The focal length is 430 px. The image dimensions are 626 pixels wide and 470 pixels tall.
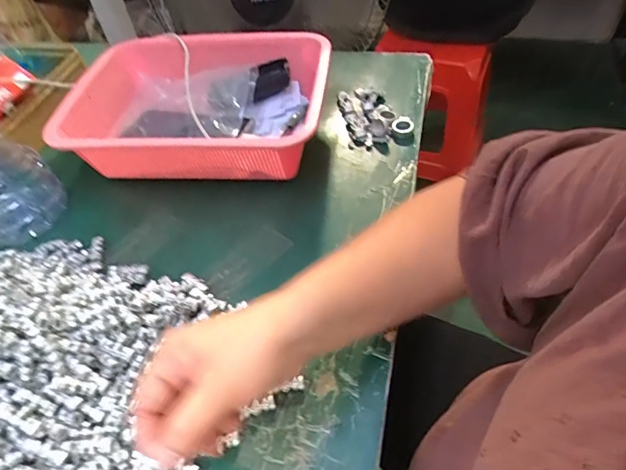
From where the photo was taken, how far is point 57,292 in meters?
0.387

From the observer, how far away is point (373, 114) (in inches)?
21.29

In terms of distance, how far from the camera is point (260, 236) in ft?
1.468

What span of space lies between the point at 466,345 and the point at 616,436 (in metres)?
0.336

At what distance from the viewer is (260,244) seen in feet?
1.446

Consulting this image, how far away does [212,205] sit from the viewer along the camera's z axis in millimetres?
474

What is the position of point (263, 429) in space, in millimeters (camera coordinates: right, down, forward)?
(-38, 149, 331)

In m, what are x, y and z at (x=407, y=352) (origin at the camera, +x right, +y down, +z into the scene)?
(0.114, 0.142, 0.520)

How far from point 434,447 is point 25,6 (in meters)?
1.903

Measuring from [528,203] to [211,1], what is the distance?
0.562m

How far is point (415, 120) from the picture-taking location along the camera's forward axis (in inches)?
21.12

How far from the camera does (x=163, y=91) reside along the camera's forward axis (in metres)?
0.565

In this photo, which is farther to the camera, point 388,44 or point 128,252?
point 388,44

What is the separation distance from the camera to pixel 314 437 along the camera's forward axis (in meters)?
0.322

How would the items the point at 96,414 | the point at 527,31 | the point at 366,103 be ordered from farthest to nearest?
the point at 527,31
the point at 366,103
the point at 96,414

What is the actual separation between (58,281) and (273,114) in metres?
0.304

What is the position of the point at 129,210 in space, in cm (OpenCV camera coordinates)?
(-20.7, -2.8, 48.7)

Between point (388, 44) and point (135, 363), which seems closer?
point (135, 363)

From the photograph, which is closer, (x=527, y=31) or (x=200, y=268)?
(x=200, y=268)

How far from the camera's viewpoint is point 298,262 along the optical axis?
42.7 cm

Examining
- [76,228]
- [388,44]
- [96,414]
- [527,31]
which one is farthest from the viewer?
[527,31]

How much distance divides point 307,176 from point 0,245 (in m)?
0.348

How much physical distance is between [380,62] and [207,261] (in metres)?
0.400
